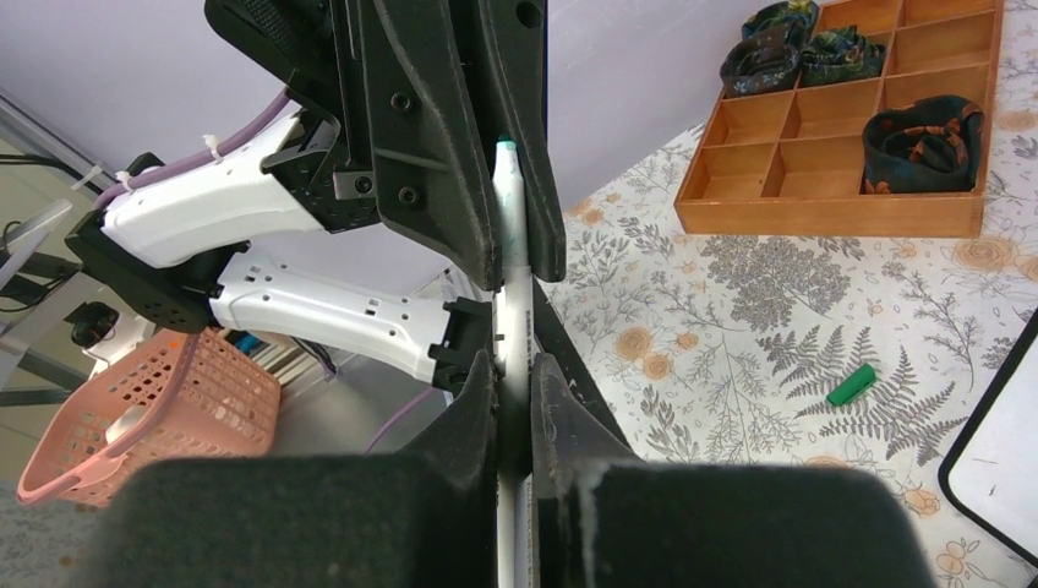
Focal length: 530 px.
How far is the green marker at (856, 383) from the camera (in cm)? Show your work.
Real span ≈ 4.2 cm
Edges: (832, 403), (873, 370)
Span in the image = √((873 - 832)² + (403 - 370)²) = 53 px
Depth = focal length · real span / span in the image = 530 · 4.2 / 53 = 42.0 cm
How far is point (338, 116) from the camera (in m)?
0.266
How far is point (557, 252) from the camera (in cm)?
12.3
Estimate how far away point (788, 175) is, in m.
0.574
